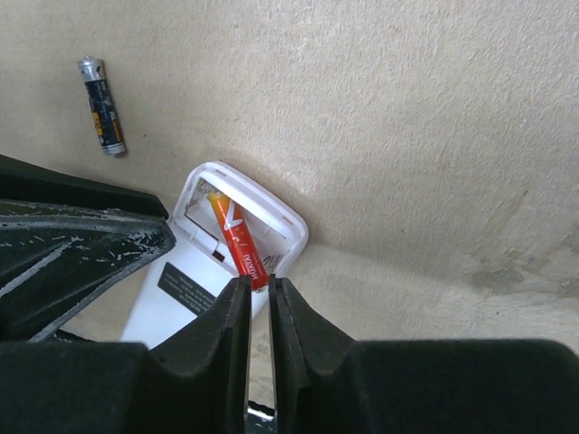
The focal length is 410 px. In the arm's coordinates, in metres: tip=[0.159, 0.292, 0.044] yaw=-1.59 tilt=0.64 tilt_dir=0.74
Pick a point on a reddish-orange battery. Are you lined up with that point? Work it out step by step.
Reddish-orange battery: at (233, 229)
Where the gripper would land if it went straight down: (284, 260)
Gap right in the image: about -0.018 m
Gap up in the image: about 0.014 m
Image right, in the arm's axes = (cos(yaw), sin(yaw)) = (cos(-1.59), sin(-1.59)) = (-0.019, -1.000)
Image up, in the arm's axes = (-sin(yaw), cos(yaw)) = (1.000, -0.019)
Move = gap right * image right + gap up * image up = -0.018 * (-0.019, -1.000) + 0.014 * (1.000, -0.019) = (0.014, 0.018) m
Goal = tip + move = (0.159, 0.292) + (0.014, 0.018) = (0.173, 0.310) m
Length of the move = sqrt(0.014^2 + 0.018^2) = 0.023 m
Lined up (within 0.02 m)? 0.023 >= 0.02, so no
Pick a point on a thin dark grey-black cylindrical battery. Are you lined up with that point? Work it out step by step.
Thin dark grey-black cylindrical battery: at (102, 109)
Where the gripper would land if it went straight down: (284, 260)
Gap right in the image: about -0.087 m
Gap up in the image: about 0.055 m
Image right, in the arm's axes = (cos(yaw), sin(yaw)) = (cos(-1.59), sin(-1.59)) = (-0.019, -1.000)
Image up, in the arm's axes = (-sin(yaw), cos(yaw)) = (1.000, -0.019)
Move = gap right * image right + gap up * image up = -0.087 * (-0.019, -1.000) + 0.055 * (1.000, -0.019) = (0.057, 0.086) m
Goal = tip + move = (0.159, 0.292) + (0.057, 0.086) = (0.216, 0.378) m
Length of the move = sqrt(0.057^2 + 0.086^2) = 0.103 m
Lined up (within 0.02 m)? 0.103 >= 0.02, so no
